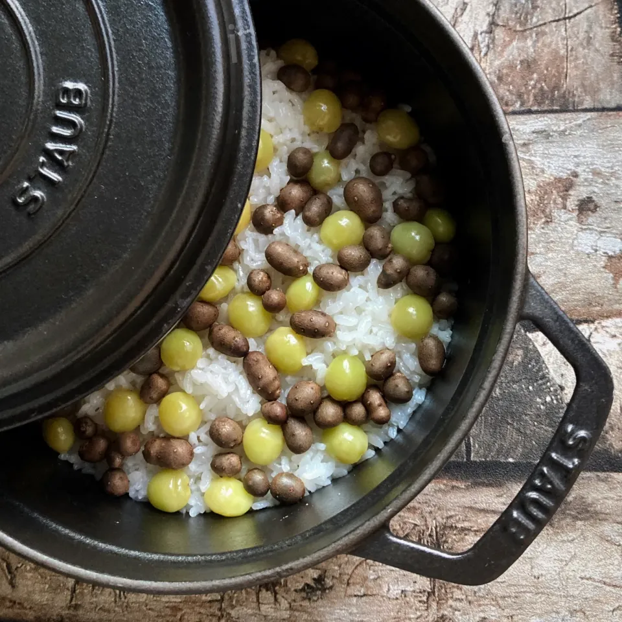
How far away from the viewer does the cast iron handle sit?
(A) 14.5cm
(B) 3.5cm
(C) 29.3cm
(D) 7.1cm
C
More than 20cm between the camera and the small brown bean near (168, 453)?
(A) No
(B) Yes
B
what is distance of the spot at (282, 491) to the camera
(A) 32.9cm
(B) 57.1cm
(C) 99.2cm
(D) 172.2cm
A
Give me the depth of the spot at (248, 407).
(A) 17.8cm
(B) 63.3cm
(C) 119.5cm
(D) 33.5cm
D
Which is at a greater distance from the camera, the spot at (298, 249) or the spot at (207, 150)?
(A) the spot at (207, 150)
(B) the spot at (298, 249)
B
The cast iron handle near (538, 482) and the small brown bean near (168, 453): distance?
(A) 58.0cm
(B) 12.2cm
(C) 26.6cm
B
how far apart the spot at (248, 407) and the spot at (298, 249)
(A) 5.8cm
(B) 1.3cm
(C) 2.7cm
A
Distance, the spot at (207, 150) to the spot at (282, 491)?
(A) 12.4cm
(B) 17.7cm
A
